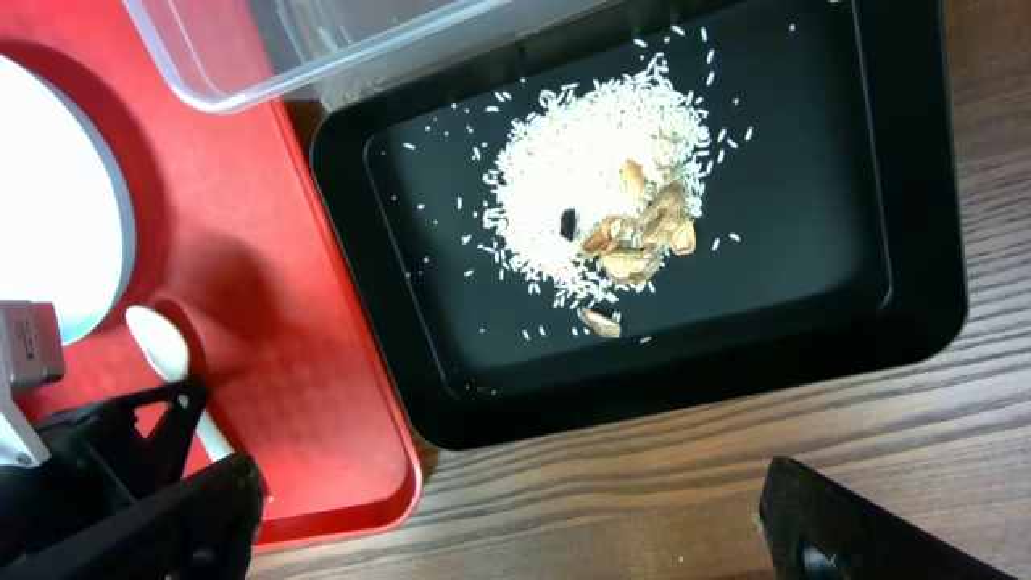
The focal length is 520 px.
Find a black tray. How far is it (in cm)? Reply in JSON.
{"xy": [825, 300], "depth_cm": 26.9}
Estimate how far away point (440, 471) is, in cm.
33.8
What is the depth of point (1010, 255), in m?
0.252
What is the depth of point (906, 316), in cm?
25.5
